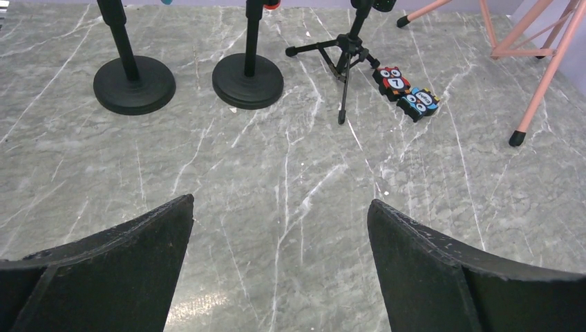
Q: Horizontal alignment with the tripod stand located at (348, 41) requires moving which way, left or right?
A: To bring the tool in line with the tripod stand located at (348, 41), nudge it right.
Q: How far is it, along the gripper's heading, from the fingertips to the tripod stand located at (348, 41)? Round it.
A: Measured along the approach axis, the fingertips are short of the tripod stand located at (348, 41) by 36 cm.
